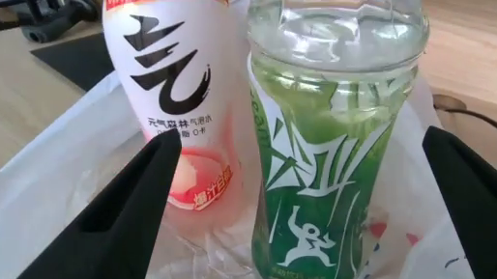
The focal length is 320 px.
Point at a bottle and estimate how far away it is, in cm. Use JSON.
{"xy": [167, 19], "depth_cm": 13.6}
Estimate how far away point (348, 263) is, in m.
0.17
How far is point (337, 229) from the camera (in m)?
0.15
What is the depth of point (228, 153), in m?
0.20
